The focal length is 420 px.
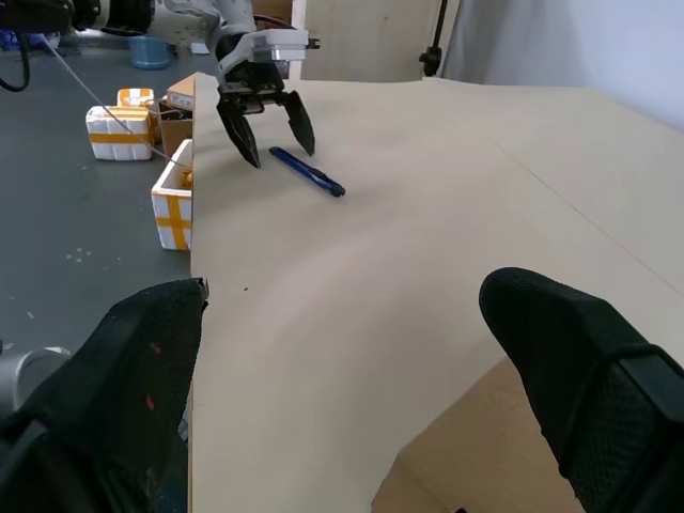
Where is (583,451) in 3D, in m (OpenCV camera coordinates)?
(0.040, 0.031, 0.067)

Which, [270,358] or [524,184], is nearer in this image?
[270,358]

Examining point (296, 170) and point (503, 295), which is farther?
point (296, 170)

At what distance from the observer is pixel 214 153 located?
1.606ft

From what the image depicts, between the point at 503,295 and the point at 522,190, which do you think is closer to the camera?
the point at 503,295

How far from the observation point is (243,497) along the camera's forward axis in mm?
204

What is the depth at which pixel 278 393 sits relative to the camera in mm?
249

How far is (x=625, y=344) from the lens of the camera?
2.47 inches

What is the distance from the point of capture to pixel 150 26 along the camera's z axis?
1.280 ft

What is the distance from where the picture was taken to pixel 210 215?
39.0 centimetres

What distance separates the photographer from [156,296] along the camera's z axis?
7.9cm

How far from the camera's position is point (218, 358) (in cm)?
26.7

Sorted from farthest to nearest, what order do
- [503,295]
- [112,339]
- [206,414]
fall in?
[206,414] > [503,295] > [112,339]

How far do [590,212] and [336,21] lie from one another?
2.509 ft

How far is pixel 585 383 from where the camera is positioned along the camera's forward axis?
6.5 cm

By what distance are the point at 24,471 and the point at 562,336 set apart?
0.079 m

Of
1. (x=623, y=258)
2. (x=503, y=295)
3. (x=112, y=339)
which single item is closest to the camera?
(x=112, y=339)

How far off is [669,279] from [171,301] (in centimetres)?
42.9

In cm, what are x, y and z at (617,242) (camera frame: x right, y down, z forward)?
(27.3, -1.4, 40.5)

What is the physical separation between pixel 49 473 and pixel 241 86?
41.1 centimetres

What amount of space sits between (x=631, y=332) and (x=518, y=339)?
0.025 meters

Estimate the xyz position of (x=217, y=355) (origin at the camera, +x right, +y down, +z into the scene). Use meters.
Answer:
(-0.076, 0.063, 0.269)

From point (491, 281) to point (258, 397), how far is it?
187mm
